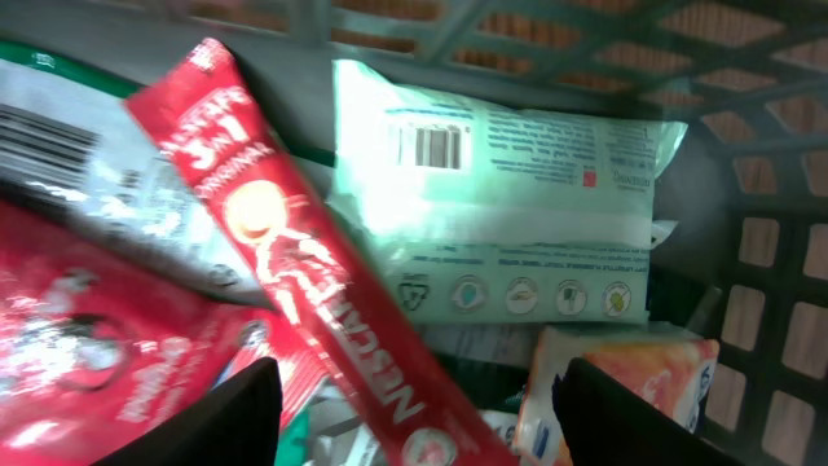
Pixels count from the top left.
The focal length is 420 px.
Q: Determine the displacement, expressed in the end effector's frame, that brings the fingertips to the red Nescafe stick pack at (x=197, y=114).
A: Left: 2.4 inches, then up: 2.0 inches, then forward: 2.0 inches
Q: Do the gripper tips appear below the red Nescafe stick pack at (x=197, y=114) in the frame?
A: Yes
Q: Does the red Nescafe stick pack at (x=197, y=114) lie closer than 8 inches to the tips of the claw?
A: Yes
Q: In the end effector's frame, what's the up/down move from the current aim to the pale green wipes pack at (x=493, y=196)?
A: Up: 1.0 inches
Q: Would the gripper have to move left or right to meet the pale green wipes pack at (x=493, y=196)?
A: Right
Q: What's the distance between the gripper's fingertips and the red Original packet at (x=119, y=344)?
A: Around 2.9 inches
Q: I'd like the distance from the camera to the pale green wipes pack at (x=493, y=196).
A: Around 5.2 inches
